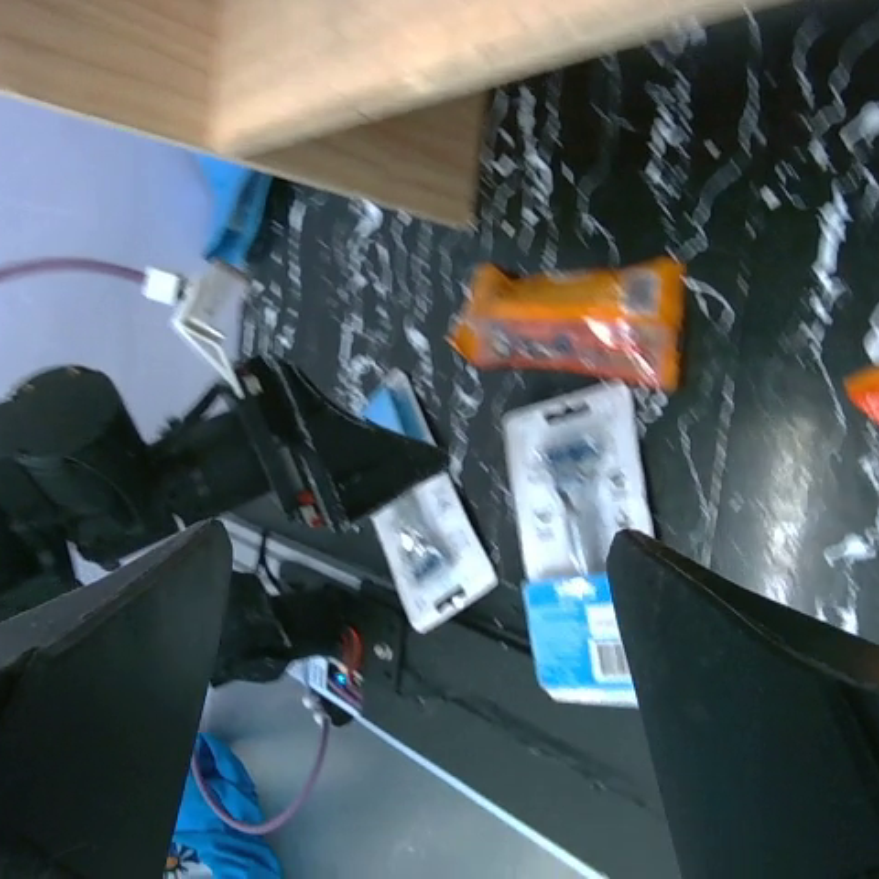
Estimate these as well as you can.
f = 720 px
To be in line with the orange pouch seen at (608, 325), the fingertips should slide 116 mm right.
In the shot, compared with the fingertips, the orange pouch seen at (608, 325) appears higher.
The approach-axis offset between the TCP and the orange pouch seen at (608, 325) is 252 mm.
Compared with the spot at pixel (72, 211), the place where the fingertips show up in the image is lower.
